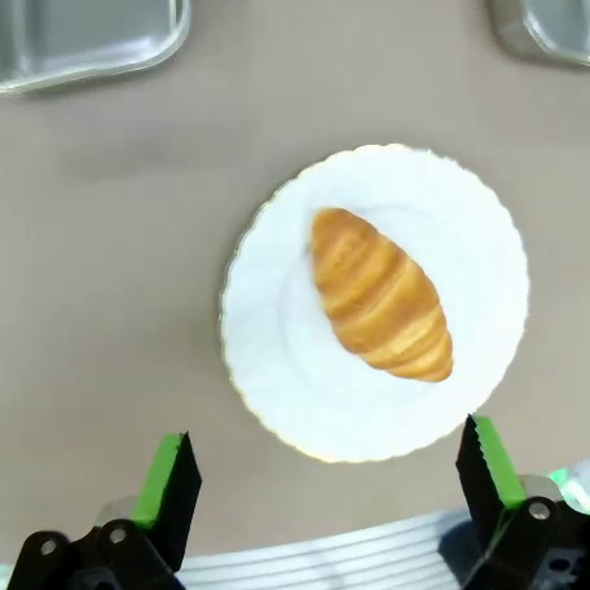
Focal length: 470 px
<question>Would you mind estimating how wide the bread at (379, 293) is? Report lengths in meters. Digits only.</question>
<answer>0.068</answer>
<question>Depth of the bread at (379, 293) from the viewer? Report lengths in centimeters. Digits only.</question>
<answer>27.4</answer>
